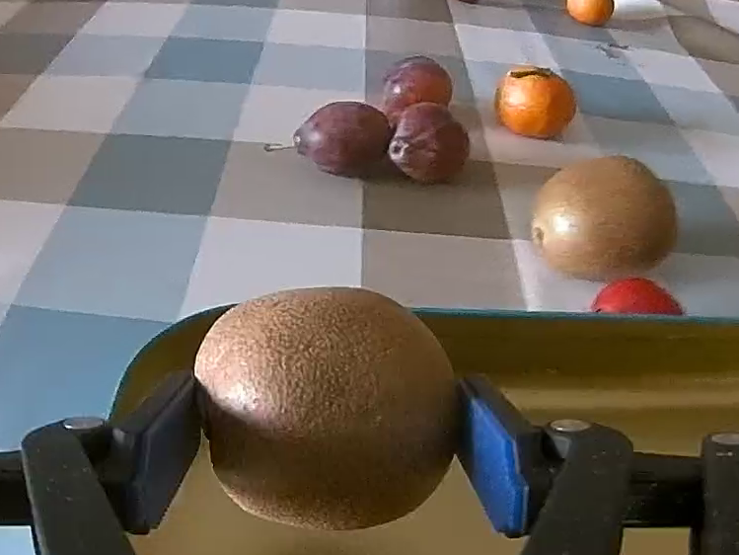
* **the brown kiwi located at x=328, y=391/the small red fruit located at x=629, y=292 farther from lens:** small red fruit
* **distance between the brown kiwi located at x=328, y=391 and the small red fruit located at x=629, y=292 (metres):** 0.159
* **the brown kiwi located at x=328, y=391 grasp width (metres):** 0.046
